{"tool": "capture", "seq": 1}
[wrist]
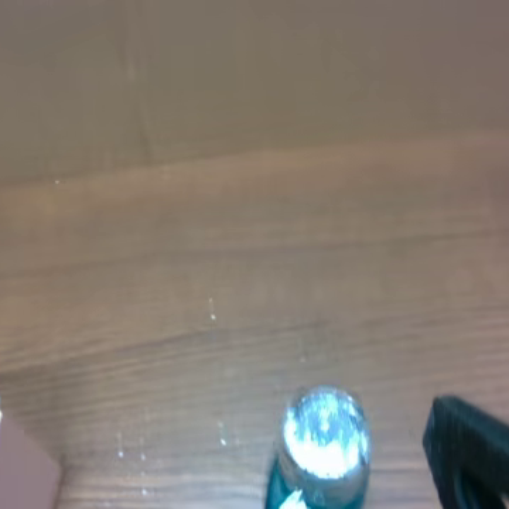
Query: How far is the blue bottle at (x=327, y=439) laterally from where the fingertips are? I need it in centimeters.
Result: 4.3 right
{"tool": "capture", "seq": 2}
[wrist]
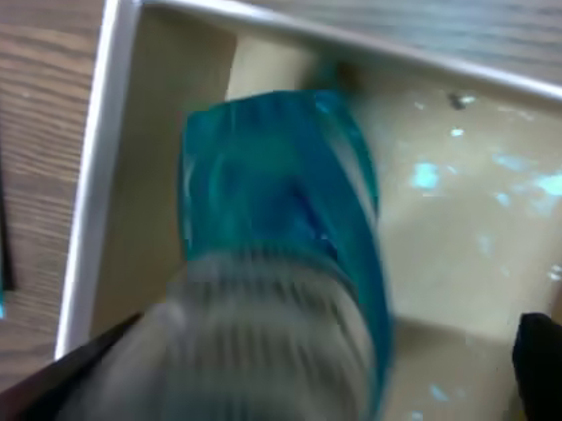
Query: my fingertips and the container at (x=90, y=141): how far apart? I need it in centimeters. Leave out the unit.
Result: 7.9
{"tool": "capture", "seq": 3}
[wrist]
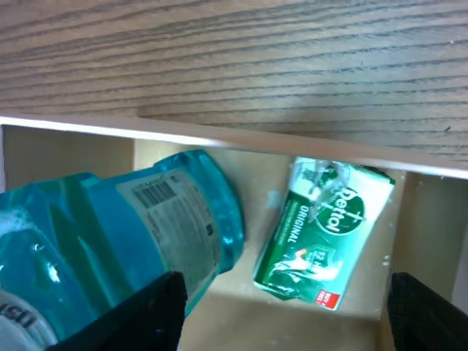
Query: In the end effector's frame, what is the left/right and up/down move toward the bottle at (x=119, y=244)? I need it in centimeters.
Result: 5.3 left / 0.7 up
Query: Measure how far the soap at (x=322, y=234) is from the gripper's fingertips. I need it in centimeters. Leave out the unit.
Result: 8.7
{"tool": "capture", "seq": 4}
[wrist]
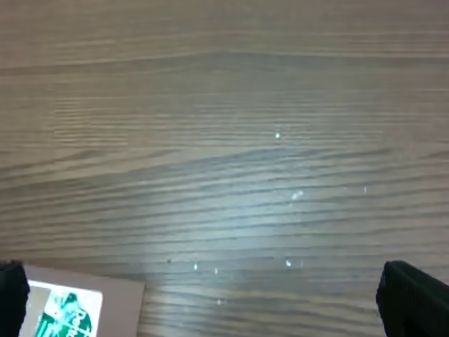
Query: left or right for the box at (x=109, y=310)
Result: left
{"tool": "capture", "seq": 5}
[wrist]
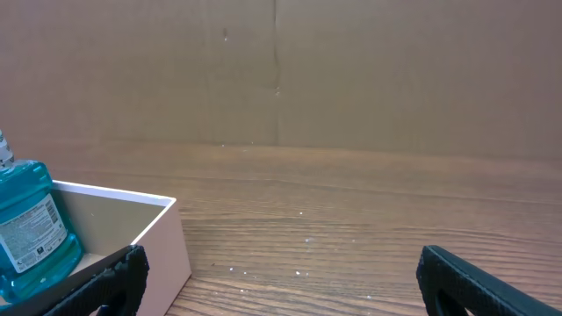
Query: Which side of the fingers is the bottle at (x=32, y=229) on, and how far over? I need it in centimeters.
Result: 24.2 left
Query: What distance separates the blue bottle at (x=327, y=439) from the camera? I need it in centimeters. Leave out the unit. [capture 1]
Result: 15.6
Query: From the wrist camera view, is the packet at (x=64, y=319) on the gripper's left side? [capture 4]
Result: Yep.
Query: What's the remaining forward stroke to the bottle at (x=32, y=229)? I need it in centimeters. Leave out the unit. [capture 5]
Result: 14.8
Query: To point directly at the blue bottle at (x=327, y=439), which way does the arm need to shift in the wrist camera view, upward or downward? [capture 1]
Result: down
